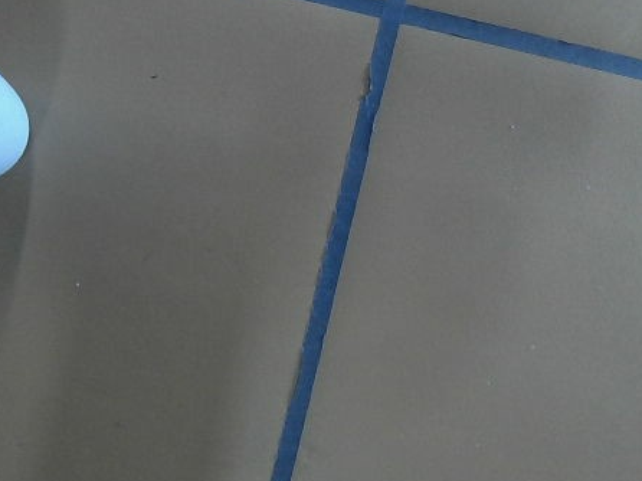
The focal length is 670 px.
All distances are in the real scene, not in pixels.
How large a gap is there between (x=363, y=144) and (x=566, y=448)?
0.612 feet

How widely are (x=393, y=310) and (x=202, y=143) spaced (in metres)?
0.129

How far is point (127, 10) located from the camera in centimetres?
33.3

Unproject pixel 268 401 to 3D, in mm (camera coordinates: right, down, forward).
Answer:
(-27, 81, 343)

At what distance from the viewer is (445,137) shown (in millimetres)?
333

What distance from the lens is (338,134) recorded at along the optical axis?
334mm

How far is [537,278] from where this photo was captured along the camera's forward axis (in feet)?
1.105

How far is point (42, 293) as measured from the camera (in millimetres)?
342

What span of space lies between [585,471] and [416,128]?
0.641ft

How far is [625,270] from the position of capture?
336 millimetres

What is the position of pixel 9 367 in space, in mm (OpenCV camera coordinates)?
(-158, 64, 344)

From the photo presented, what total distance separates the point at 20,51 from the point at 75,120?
4.4 centimetres

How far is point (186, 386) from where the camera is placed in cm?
34.3

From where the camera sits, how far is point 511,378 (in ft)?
1.116

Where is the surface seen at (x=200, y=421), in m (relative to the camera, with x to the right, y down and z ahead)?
(-0.061, 0.092, 0.344)

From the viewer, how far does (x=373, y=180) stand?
335 millimetres

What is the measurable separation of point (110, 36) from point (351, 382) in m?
0.213

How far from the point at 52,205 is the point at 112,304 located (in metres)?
0.059
